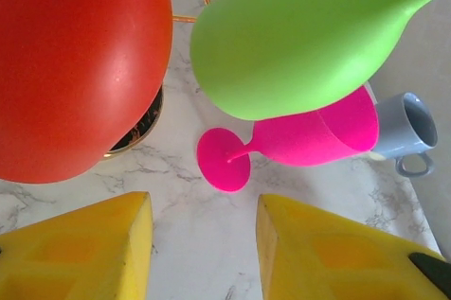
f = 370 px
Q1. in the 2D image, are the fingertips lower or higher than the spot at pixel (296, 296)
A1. higher

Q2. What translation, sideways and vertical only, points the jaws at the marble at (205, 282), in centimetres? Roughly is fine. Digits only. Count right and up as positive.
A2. 0, -25

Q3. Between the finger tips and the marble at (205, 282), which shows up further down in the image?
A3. the marble at (205, 282)

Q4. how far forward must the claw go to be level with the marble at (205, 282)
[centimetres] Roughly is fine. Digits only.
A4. 15

